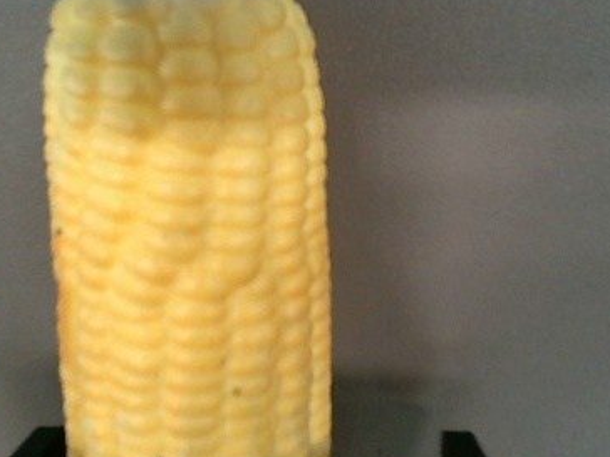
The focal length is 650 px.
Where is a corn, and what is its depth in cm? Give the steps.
Pixel: (191, 277)
Opposite edges: (57, 295), (328, 287)
Size in the image = sqrt((328 - 57)^2 + (295 - 287)^2) = 271 px
Real size ≈ 4.3 cm
Distance from the camera = focal length * real size / size in the image = 650 * 4.3 / 271 = 10.3 cm
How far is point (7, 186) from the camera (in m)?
0.130
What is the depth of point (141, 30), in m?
0.087
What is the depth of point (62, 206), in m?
0.096
